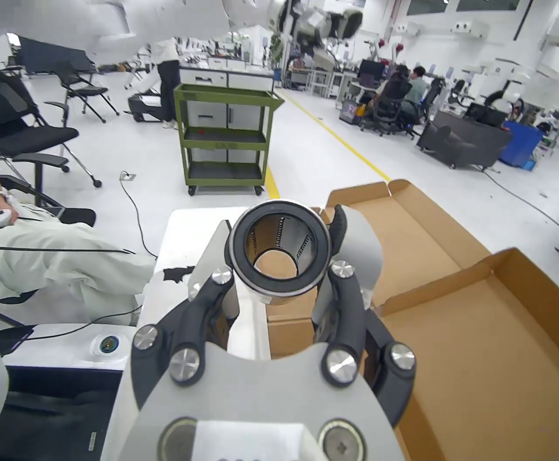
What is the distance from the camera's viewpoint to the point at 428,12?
181.40 inches

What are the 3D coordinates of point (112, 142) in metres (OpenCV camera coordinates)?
(-1.850, -0.934, 2.373)

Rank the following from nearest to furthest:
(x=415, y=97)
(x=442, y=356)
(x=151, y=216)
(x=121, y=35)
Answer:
(x=442, y=356) < (x=121, y=35) < (x=151, y=216) < (x=415, y=97)

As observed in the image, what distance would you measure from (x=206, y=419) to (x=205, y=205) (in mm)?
1708

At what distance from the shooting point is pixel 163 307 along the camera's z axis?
428mm

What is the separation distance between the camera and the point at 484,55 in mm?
3881

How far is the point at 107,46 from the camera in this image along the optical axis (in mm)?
381

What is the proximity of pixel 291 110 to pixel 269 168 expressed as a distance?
2934 millimetres

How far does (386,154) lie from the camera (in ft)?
10.807

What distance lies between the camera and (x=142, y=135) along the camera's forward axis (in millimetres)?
2606

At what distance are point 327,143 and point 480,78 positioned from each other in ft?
8.077

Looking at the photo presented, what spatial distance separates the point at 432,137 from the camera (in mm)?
3424

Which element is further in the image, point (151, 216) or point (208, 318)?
point (151, 216)

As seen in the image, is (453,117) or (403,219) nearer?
(403,219)

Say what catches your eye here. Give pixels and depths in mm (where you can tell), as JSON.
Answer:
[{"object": "green cart", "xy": [225, 139], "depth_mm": 1569}, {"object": "metal cylindrical bearing sleeve", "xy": [280, 251]}]

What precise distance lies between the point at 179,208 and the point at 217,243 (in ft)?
5.412

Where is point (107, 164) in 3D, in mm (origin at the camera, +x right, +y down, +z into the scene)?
(-1592, -558, 1982)

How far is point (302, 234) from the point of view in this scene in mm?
111
